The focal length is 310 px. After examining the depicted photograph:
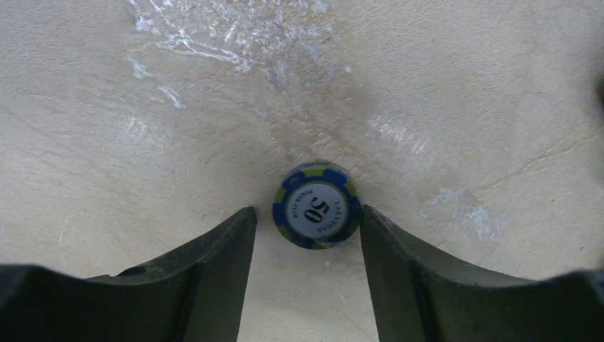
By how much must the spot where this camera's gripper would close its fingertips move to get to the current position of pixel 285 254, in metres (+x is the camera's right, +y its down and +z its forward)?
(-0.009, 0.015, 0.011)

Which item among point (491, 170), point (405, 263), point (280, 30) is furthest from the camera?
point (491, 170)

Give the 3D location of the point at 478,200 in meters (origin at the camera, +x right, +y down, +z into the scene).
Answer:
(0.084, 0.012, 0.151)

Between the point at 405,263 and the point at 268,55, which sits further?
the point at 268,55

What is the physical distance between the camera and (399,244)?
95 millimetres

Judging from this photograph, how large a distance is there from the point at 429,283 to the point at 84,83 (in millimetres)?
149

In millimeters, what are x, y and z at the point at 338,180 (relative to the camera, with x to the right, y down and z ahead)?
(13, 2, 132)

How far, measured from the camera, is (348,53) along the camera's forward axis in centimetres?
12.7

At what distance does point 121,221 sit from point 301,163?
9.4 cm

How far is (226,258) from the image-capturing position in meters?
0.10

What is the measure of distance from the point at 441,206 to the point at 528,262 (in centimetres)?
6.3

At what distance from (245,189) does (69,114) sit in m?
0.08

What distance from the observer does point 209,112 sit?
0.13m

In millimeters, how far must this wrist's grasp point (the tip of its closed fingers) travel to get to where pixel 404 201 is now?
51

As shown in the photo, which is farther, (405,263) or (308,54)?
(308,54)

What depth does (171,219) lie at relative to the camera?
15.1 centimetres

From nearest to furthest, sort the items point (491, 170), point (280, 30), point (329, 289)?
point (280, 30) → point (491, 170) → point (329, 289)

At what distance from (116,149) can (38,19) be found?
0.06 meters

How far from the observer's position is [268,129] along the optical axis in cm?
13.7

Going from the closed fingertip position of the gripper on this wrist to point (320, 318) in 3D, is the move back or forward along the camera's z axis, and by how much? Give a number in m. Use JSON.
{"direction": "forward", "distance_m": 0.026}

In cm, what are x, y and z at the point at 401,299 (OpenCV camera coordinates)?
(2.6, 3.4, 8.5)

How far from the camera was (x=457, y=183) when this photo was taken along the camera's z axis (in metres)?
0.15

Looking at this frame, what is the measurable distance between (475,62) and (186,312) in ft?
0.46

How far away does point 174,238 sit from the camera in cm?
15.5

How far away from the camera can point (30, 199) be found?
146 mm

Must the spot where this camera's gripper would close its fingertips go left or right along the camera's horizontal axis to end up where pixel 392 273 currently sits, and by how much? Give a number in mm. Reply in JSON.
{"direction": "right", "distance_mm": 28}

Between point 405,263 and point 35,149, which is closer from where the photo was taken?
point 405,263
